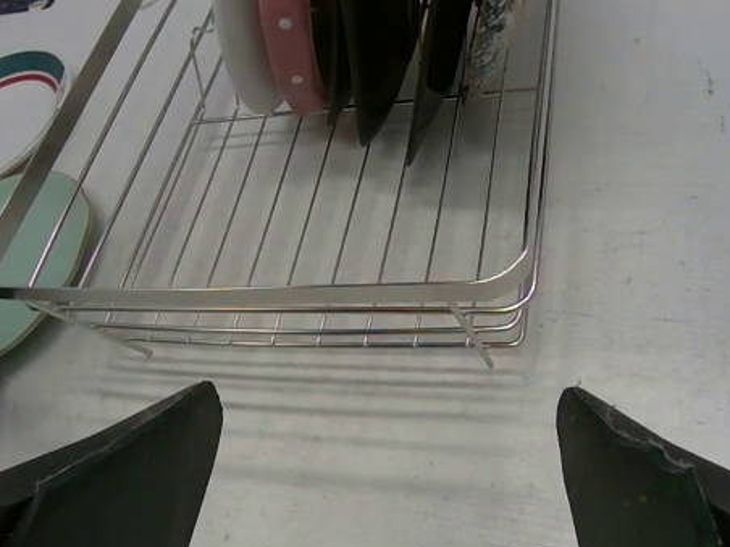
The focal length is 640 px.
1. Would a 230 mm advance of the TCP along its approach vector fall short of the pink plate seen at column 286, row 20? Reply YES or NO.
YES
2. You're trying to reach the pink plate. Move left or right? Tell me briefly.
Should be left.
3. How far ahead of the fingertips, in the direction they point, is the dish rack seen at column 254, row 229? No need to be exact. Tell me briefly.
Something like 266 mm.
